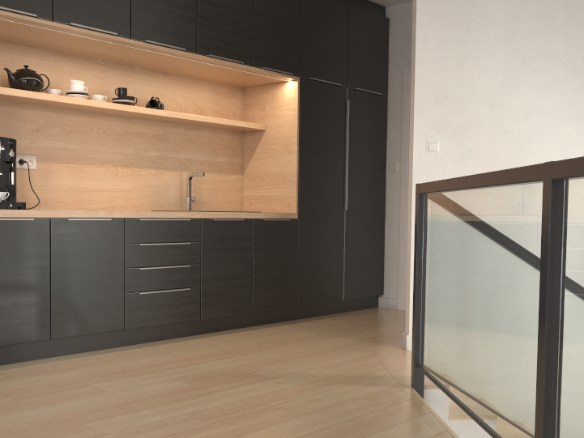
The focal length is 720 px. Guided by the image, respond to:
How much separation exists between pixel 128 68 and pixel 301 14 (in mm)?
1418

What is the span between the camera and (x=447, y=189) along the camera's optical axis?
2977mm

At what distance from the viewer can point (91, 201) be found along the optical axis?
4.91m

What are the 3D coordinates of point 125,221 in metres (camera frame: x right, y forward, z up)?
(-1.03, 4.41, -0.02)

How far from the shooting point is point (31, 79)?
4.31 meters

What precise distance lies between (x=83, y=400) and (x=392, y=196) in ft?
12.8

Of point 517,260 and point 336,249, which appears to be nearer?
point 517,260

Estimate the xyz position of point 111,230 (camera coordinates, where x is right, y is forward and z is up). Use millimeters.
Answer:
(-1093, 4333, -69)

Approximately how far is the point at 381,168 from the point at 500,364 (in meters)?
4.19

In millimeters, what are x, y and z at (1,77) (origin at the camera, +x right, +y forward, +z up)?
(-1782, 4425, 867)

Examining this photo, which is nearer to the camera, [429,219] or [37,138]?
[429,219]

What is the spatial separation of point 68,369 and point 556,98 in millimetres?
3318

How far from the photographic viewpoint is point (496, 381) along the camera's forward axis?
94.7 inches

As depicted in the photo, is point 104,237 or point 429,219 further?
point 104,237

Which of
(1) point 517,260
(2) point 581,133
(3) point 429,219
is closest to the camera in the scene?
(1) point 517,260

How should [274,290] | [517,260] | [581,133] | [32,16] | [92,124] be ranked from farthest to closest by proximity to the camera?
[274,290], [92,124], [581,133], [32,16], [517,260]

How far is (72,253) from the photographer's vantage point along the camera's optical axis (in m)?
4.13

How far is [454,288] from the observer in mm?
2915

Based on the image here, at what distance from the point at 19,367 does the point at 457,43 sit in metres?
3.18

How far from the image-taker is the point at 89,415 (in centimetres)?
294

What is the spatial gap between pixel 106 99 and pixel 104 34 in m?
0.77

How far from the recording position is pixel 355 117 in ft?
20.2

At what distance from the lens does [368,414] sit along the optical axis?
3029mm
